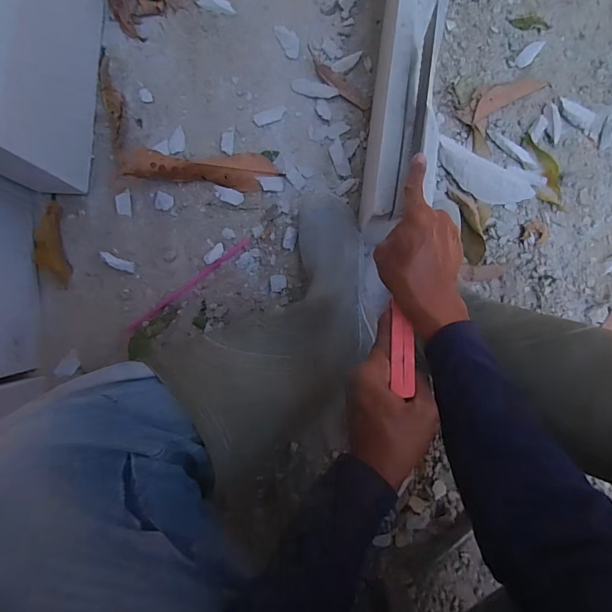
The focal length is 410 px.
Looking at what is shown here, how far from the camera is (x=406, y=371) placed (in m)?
0.364

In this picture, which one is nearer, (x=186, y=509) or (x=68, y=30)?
(x=186, y=509)

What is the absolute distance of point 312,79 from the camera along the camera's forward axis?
0.680 metres

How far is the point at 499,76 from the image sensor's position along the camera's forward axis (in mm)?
703

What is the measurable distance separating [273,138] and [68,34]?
0.331 metres

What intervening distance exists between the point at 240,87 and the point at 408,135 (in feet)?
1.115

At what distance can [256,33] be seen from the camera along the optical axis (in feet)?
2.257

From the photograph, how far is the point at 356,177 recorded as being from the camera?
0.687 m

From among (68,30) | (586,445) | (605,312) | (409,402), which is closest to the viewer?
(409,402)

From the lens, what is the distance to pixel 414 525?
2.117ft

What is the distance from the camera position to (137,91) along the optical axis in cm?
68.5

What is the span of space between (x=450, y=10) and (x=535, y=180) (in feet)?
1.175

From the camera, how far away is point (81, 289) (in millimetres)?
687

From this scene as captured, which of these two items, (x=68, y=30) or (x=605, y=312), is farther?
(x=605, y=312)

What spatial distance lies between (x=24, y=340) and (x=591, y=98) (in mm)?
1034

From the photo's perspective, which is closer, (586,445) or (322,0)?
(586,445)

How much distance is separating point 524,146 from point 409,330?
0.526m

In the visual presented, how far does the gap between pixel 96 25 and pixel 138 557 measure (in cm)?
75.6

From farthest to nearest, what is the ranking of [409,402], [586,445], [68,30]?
[68,30]
[586,445]
[409,402]

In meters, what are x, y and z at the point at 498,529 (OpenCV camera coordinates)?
(0.155, 0.177, 0.333)

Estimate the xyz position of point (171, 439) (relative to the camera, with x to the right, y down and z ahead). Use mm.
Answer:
(-117, 117, 394)

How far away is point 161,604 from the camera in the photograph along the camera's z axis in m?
0.347

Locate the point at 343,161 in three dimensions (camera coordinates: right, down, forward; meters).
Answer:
(0.067, -0.249, 0.685)
